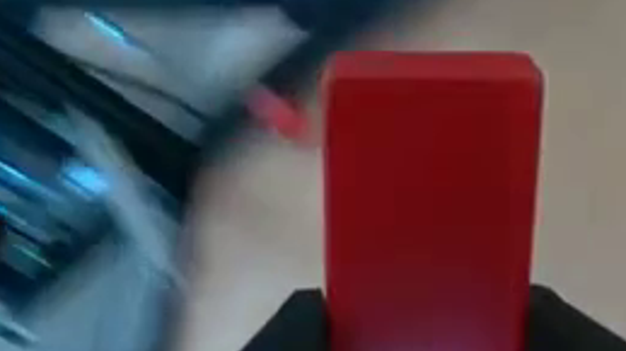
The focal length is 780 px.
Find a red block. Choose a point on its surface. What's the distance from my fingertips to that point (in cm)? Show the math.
Where the fingertips would meet: at (428, 322), depth: about 10.9 cm
Red block: at (433, 112), depth: about 8.4 cm
Forward = object depth - fingertip depth = 8.4 - 10.9 = -2.5 cm
Right of the fingertips: about -0.2 cm
Down from the fingertips: about -2.7 cm
Total distance = sqrt(forward^2 + right^2 + down^2) = sqrt((-2.5)^2 + (-0.2)^2 + (-2.7)^2) = 3.7 cm
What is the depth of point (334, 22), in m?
0.569
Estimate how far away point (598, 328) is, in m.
0.091
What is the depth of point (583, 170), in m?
0.346
